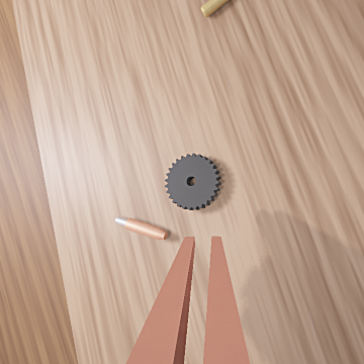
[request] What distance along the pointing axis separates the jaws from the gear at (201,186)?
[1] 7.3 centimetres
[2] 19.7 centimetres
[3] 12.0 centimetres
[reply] [1] 7.3 centimetres
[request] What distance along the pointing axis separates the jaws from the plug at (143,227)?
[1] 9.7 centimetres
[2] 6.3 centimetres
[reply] [2] 6.3 centimetres
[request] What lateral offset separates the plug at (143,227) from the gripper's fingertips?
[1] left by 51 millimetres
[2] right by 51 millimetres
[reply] [1] left by 51 millimetres
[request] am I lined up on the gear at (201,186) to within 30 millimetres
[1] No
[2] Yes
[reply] [2] Yes
